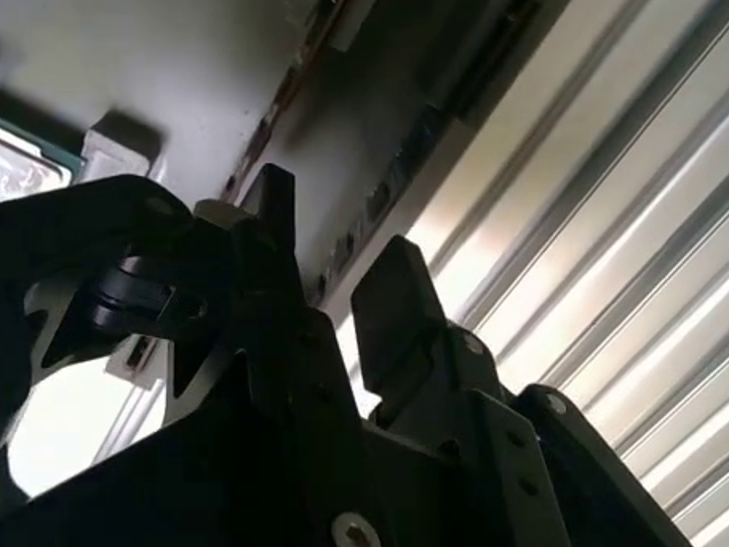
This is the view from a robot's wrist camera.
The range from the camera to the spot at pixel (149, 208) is 102 mm.
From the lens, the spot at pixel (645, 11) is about 165 mm away.
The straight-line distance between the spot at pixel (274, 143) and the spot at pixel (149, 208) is 70 mm.
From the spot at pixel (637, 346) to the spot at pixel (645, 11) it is 106 mm.
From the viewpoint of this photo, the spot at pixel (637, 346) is 217 mm away.
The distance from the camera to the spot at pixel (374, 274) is 149 mm.
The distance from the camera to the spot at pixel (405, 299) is 133 mm.
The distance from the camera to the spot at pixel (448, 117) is 147 mm.
